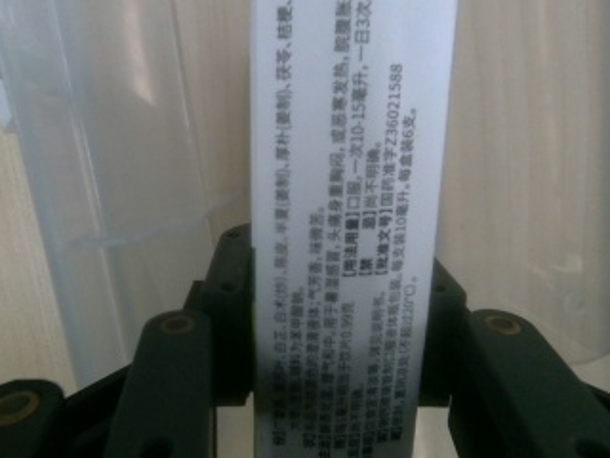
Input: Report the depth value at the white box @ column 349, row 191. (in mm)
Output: Around 67 millimetres
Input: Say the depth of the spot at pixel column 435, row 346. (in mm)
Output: Around 81 millimetres
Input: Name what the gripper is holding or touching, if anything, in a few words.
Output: A white box with printed text
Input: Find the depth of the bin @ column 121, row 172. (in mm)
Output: Around 165 millimetres
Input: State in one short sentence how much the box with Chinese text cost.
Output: I can't tell the price of the box from the photo.
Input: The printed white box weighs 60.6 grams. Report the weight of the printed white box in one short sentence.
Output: The printed white box weighs 60.6 grams.
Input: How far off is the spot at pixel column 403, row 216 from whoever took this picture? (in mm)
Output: Around 69 millimetres
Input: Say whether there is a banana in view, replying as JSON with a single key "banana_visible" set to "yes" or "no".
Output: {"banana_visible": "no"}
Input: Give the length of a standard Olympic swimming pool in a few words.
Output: 50 metres
